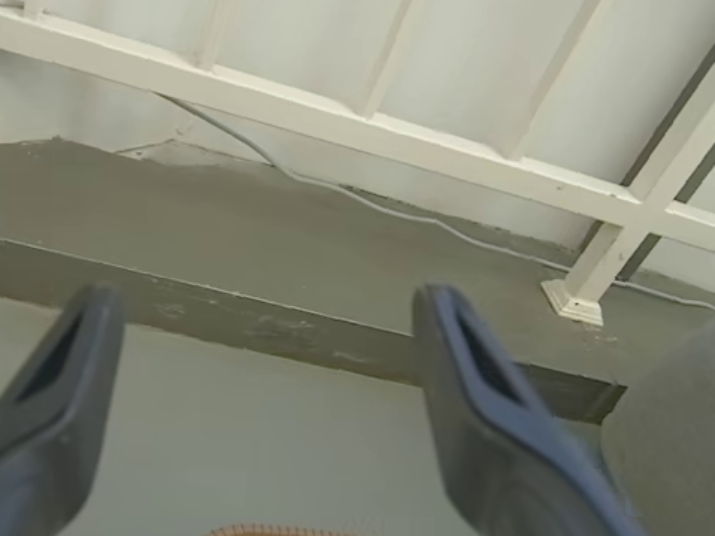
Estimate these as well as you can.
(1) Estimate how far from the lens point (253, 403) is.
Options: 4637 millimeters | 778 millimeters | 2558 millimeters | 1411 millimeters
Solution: 778 millimeters
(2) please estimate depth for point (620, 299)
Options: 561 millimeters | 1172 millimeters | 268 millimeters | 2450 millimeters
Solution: 1172 millimeters
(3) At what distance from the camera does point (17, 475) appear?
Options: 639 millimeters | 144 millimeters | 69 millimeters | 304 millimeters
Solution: 69 millimeters
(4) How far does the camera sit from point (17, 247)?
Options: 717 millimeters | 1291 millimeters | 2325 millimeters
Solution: 717 millimeters
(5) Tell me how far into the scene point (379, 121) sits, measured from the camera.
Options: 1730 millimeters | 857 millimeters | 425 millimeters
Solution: 857 millimeters
